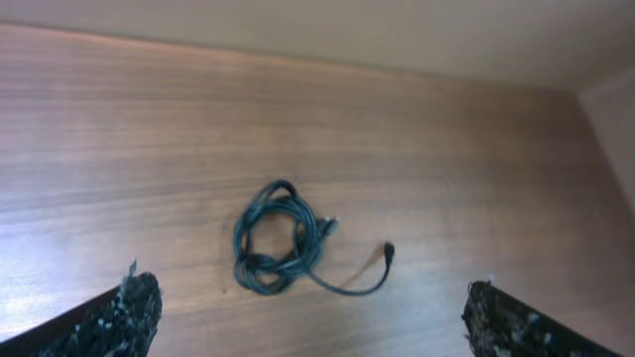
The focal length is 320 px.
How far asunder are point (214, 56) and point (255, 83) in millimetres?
76

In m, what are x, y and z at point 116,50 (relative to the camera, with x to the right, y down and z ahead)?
(-0.285, -0.183, 0.450)

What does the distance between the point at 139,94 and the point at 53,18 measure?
13.9 centimetres

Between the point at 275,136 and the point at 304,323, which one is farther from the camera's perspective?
the point at 275,136

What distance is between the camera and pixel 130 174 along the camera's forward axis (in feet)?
1.310

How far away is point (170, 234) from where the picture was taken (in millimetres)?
391

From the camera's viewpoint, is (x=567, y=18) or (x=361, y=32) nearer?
(x=361, y=32)

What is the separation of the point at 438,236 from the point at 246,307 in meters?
0.327

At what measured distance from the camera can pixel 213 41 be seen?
19.54 inches

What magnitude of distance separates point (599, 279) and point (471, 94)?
0.456 meters

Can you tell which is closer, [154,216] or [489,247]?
[154,216]

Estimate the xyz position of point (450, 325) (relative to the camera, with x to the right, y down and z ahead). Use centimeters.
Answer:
(20.2, 22.3, 48.6)

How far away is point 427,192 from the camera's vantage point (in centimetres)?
56.0

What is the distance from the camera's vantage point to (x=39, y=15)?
0.409m

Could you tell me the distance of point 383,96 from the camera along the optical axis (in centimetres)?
60.4

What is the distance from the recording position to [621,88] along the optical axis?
0.788 meters

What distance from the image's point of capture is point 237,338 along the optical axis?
37.8 centimetres

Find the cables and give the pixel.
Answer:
(279,238)

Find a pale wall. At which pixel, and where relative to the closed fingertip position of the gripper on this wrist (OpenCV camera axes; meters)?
(397, 31), offset (0.135, -0.285, 0.447)
